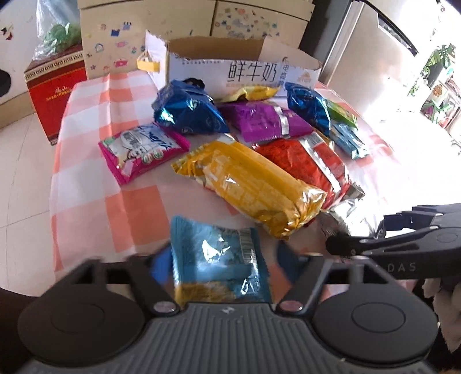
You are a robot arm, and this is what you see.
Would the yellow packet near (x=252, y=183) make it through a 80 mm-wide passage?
Yes

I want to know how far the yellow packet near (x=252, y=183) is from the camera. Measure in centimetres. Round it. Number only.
16

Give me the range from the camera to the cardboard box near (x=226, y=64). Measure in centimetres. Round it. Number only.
25

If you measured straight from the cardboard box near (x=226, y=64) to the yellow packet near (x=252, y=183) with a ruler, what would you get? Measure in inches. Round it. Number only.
7

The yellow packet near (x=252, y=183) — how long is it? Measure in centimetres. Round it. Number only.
12

